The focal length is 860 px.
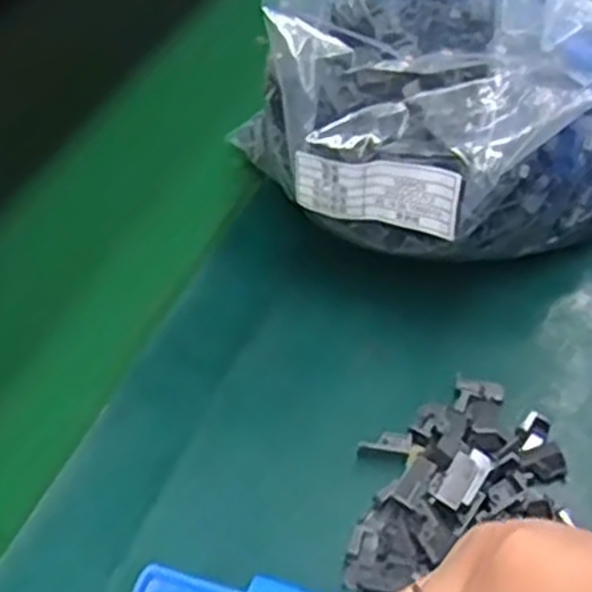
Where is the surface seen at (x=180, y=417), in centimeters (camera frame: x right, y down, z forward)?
(-5.2, 5.4, 40.2)

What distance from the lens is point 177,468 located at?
38.6 centimetres

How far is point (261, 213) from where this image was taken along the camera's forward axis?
47.5cm

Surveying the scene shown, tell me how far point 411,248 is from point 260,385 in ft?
0.315

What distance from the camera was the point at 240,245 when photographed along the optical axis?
1.511ft

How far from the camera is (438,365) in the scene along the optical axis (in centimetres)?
40.2

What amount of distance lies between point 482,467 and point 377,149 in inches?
5.28

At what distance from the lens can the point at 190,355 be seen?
16.57 inches

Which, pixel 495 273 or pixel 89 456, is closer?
pixel 89 456

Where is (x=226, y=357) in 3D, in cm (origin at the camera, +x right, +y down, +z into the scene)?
(-3.3, 2.8, 42.0)

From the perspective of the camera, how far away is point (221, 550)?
1.186ft

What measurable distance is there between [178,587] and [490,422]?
0.155 metres

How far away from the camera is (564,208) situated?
40.0 cm

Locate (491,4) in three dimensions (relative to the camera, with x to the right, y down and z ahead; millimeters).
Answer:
(96, -142, 403)

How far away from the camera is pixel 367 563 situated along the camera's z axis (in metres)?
0.350

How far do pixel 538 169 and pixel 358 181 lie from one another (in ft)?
0.273

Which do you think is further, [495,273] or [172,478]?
[495,273]

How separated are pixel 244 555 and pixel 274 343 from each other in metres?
0.102

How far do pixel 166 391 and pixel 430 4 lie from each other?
9.14 inches

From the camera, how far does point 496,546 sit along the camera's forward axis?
0.715ft
